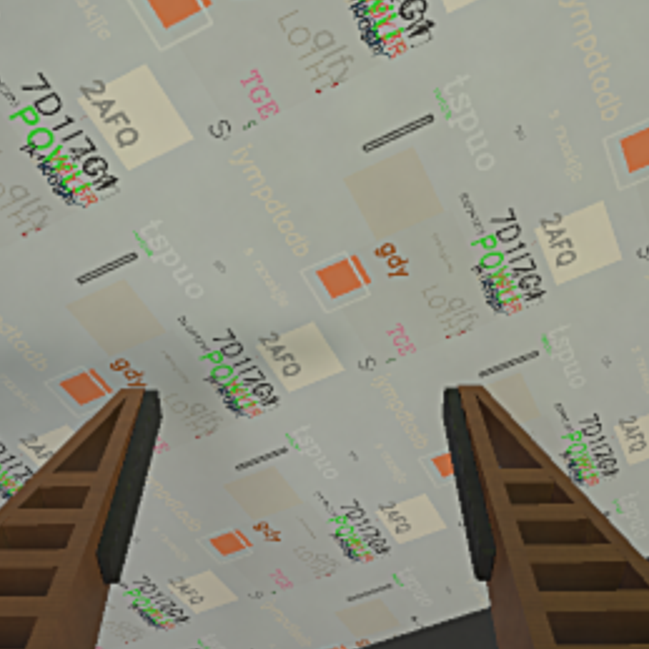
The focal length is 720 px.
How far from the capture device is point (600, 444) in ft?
0.52

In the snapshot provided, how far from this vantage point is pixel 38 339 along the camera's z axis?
0.440 ft

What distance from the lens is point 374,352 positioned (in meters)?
0.14

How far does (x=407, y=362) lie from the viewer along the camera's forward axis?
142 millimetres

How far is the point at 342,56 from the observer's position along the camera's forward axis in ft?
0.34

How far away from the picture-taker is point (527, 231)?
12.4 centimetres
